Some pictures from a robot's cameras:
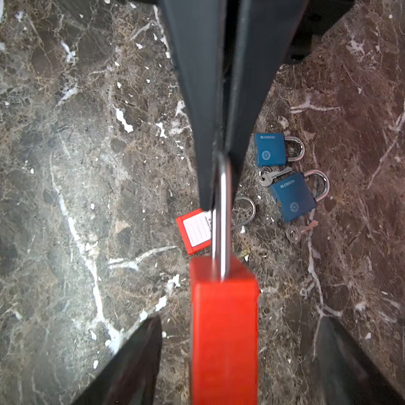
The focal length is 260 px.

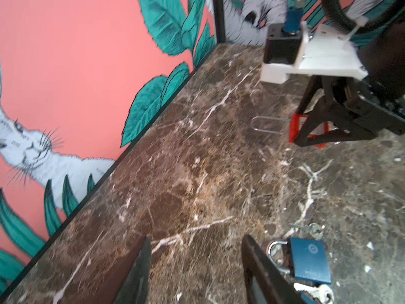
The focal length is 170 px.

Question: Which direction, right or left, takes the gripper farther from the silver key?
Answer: Left

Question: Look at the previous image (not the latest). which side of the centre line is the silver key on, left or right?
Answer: Right

